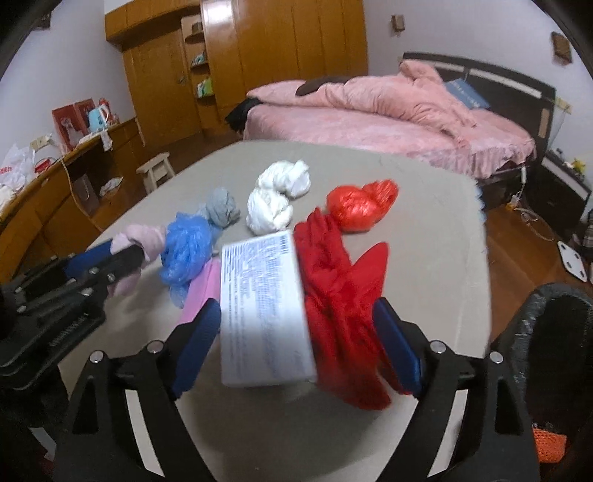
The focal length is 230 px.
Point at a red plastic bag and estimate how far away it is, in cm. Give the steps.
Location: (357, 210)
Edges: (361, 188), (367, 230)
Size in the image = sqrt((367 - 361)**2 + (230 - 188)**2) = 42 px
Actual size ~ 4.5 cm
Distance from the camera = focal length * actual size / size in the image = 230 * 4.5 / 42 = 24.6 cm
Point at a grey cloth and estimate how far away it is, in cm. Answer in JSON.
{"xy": [221, 210], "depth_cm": 24.9}
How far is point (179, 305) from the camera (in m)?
0.189
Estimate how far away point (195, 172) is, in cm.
43.6
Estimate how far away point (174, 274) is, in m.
0.178
